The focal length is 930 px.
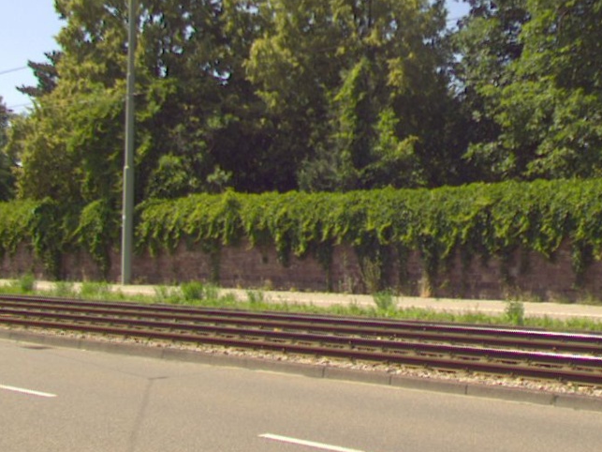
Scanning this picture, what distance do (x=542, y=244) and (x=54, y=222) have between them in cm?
2098

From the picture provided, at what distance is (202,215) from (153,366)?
61.0ft

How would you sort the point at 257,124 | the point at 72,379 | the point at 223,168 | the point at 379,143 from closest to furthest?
the point at 72,379 < the point at 379,143 < the point at 257,124 < the point at 223,168

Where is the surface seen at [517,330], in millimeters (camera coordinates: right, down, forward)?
(3989, 1868, 17050)

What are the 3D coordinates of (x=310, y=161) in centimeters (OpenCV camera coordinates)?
(39, -246, 3674)

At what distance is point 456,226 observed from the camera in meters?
24.1

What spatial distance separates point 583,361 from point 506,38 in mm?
22010

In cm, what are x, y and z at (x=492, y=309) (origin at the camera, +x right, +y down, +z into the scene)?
(448, 189, 2149)

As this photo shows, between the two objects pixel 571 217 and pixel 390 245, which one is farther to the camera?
pixel 390 245

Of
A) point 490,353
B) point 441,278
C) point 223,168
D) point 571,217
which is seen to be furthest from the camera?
point 223,168

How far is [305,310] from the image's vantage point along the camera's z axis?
21.3m

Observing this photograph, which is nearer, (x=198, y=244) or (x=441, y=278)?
(x=441, y=278)

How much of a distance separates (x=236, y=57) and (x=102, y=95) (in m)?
5.58

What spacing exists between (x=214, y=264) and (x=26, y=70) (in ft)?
148

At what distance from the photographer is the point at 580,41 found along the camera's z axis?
23813 millimetres

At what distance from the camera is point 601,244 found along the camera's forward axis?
21487 mm

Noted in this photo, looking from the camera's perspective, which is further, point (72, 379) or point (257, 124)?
point (257, 124)

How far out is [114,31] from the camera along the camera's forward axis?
126 feet

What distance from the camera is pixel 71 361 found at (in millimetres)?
12986

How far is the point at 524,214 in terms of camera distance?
893 inches

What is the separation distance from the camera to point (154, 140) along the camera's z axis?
35.1 m

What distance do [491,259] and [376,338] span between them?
8211 millimetres

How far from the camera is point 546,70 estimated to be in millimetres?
25548
